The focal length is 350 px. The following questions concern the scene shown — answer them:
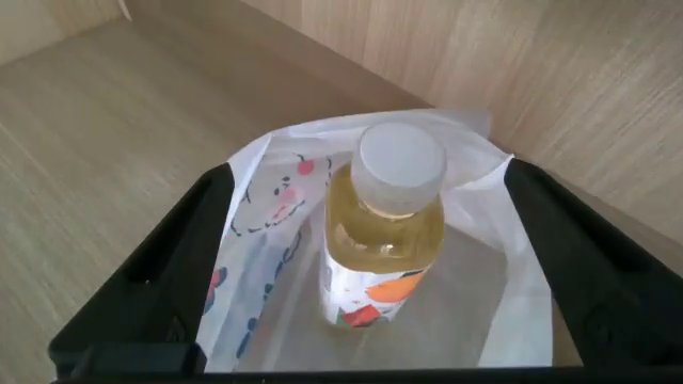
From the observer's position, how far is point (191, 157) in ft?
1.02

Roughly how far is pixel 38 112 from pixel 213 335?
285 millimetres

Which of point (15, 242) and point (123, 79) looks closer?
point (15, 242)

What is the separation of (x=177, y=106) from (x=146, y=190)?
101 millimetres

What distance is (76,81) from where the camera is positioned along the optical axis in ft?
1.15

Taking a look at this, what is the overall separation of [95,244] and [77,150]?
101 millimetres

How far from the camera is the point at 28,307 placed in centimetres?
23.2

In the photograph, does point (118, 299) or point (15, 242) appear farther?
point (15, 242)

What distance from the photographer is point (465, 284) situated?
0.916 feet

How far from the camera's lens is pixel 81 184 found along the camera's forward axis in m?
0.29

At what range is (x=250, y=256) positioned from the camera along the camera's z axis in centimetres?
24.7

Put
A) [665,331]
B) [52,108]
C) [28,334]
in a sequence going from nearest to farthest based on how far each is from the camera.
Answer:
[665,331], [28,334], [52,108]

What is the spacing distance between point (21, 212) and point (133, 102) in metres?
0.14

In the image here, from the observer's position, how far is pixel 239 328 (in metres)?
0.24

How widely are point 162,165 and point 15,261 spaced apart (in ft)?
0.40

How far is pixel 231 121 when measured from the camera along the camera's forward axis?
0.34 metres

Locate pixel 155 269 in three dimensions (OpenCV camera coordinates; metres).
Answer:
(-0.043, 0.019, 0.081)

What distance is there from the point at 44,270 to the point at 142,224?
0.07 meters

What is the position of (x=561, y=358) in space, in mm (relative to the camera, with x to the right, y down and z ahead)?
(169, 128, 251)

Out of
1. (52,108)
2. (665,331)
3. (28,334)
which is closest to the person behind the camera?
(665,331)

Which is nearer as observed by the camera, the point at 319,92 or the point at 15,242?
the point at 15,242

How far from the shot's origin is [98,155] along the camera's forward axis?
0.30 m

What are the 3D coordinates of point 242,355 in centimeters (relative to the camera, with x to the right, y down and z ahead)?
(-6.9, 12.2, 24.9)
